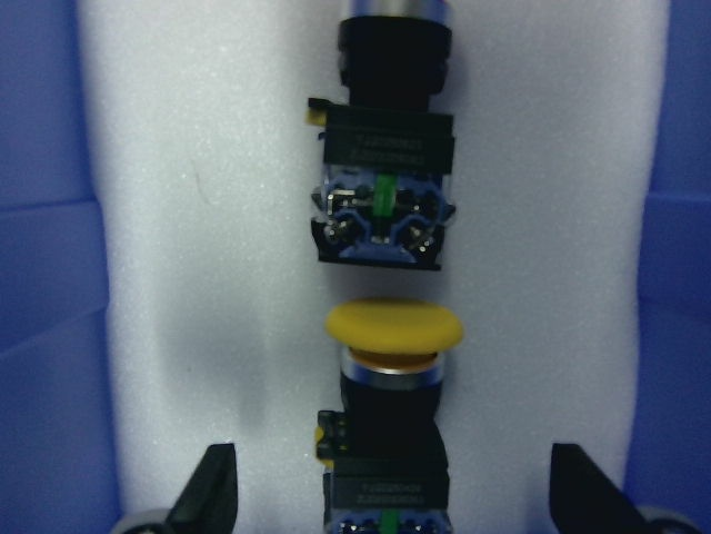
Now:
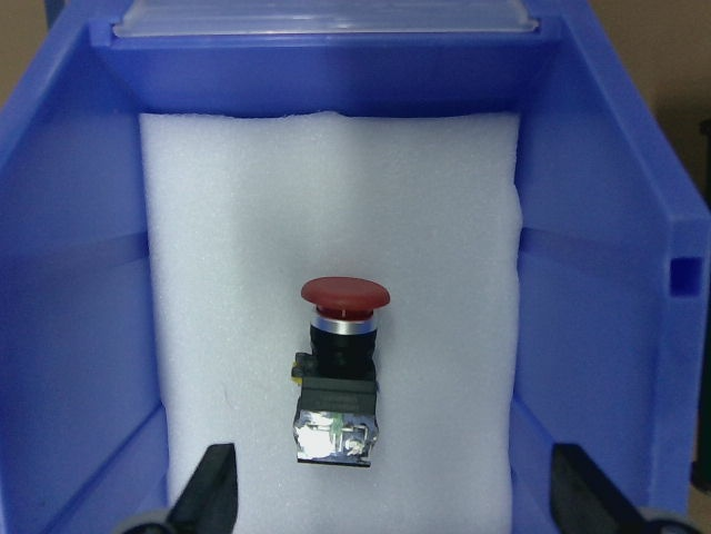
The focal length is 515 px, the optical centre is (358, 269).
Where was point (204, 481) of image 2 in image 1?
on the gripper
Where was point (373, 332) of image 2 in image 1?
moved
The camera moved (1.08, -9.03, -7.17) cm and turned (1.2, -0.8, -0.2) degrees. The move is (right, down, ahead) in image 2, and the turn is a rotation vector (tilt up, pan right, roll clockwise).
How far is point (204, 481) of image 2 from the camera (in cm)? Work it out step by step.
Same point in image 1: it moves with the camera, so can't triangulate
Estimated depth: about 12.3 cm
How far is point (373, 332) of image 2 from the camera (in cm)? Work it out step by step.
Same point in image 1: it moved, so can't triangulate
Estimated depth: about 23.2 cm
